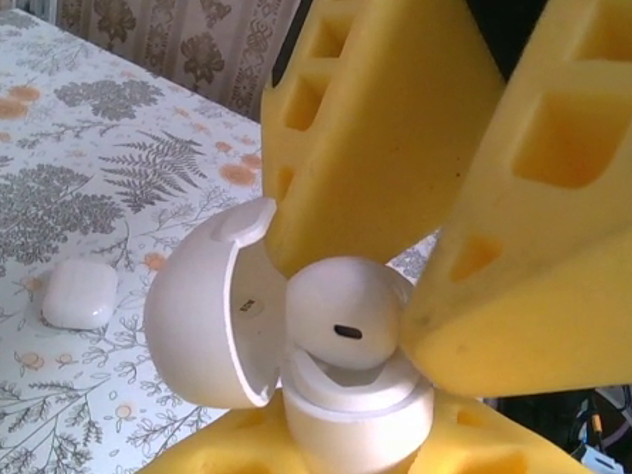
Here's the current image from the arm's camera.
- Could you estimate how far pixel 172,178 is from the camera?
- Pixel 172,178 sits about 0.568 m away.
- Estimate how far pixel 151,267 lies from the white charging case located at 360,432 in the physical scene.
- About 0.419 m apart.
- Estimate the distance that separates pixel 215,412 and pixel 342,386.
- 0.327 m
- Estimate the camera's range to pixel 195,280.
- Approximately 0.068 m.
- 0.14 m — is the white charging case located at 360,432 closer than that to the camera? True or false?
- true
- depth from camera for pixel 151,267
- I'd say 0.462 m.
- Is pixel 215,412 at a shallower depth than pixel 429,183? True or false?
- false
- Which has the larger depth value, pixel 342,386 or pixel 551,261?
- Looks like pixel 342,386.
